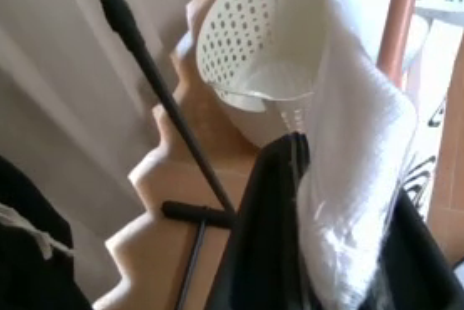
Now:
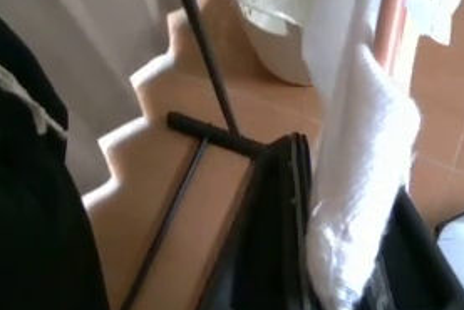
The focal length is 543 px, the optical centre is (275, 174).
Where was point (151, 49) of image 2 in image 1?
[144, 143]
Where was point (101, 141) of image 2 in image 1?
[107, 243]
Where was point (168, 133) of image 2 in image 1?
[167, 222]
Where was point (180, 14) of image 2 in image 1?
[160, 108]
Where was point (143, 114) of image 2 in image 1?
[145, 210]
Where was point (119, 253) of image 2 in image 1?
out of view
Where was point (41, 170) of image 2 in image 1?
[49, 298]
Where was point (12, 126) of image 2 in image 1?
[16, 260]
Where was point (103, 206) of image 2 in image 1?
out of view
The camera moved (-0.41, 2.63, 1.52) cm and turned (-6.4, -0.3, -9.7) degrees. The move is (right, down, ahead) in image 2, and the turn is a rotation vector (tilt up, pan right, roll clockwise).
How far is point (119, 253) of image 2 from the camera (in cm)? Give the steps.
Match in image 1: out of view, so can't triangulate
Depth by eye ≈ 131.0 cm
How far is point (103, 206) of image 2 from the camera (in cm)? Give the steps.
Match in image 1: out of view, so can't triangulate
Depth by eye ≈ 135.5 cm
